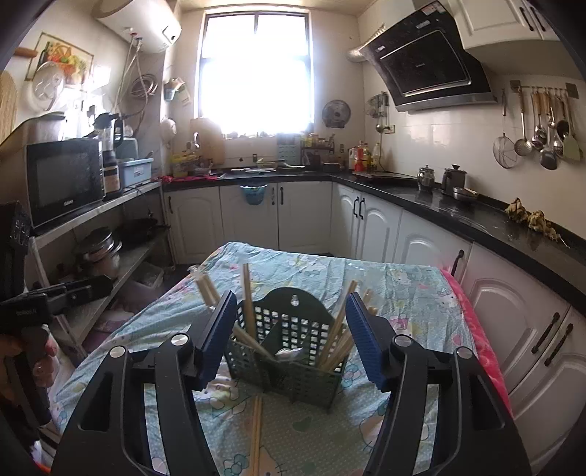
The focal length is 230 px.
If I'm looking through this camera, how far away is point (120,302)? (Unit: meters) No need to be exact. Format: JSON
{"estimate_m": 0.91}
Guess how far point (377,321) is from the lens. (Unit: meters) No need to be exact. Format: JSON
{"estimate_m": 0.09}
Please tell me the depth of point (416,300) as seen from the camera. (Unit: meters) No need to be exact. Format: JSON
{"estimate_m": 0.48}
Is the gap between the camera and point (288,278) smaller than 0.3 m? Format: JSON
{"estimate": false}
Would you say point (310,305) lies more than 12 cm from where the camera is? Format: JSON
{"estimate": true}
